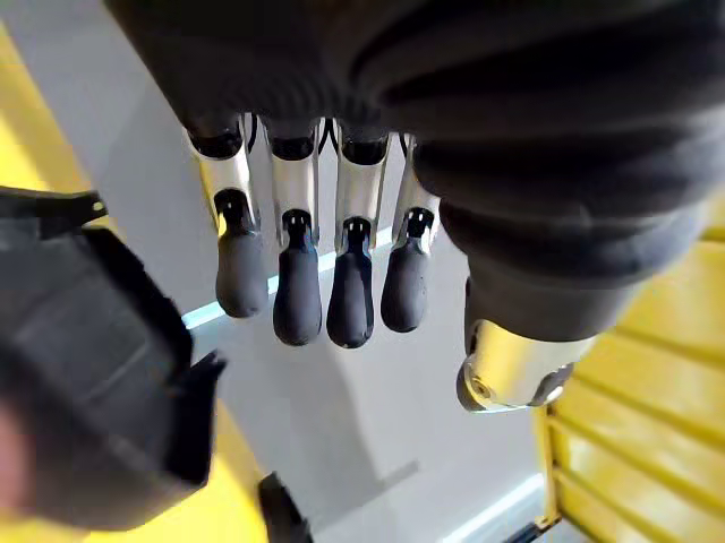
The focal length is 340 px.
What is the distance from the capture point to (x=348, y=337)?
0.14 meters

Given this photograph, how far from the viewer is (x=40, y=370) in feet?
0.41

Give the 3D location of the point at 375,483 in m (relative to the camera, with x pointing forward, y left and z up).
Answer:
(1.093, -0.017, -0.637)

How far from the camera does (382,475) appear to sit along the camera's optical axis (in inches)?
43.12

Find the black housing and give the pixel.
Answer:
(96, 375)

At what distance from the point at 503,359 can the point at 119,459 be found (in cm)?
16.0

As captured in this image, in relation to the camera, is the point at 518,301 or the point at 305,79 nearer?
the point at 305,79

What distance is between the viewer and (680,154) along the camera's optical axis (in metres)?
0.05

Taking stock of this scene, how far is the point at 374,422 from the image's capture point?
3.361ft

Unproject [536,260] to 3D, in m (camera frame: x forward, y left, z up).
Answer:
(0.071, -0.034, 0.005)

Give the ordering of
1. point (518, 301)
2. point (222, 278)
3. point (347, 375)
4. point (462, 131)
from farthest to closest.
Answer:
point (347, 375)
point (222, 278)
point (518, 301)
point (462, 131)

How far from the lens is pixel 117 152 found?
62.4cm

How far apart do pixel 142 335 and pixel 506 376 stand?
0.20 metres

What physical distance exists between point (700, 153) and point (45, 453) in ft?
0.61

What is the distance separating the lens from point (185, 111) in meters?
0.09

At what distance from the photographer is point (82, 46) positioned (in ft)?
1.87

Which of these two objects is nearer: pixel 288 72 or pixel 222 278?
pixel 288 72

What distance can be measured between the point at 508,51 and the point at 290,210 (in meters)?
0.10
